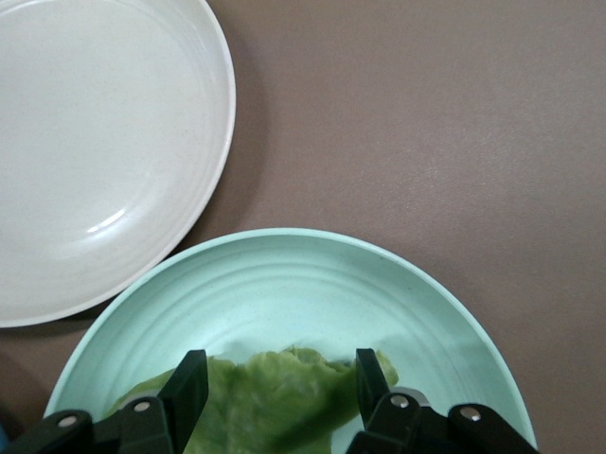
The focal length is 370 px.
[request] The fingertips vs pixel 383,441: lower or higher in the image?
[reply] Higher
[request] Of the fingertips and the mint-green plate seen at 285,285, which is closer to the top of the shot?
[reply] The mint-green plate seen at 285,285
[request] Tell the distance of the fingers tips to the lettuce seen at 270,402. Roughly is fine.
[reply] 2 cm
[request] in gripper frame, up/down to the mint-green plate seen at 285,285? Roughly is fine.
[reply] Up: 4 cm
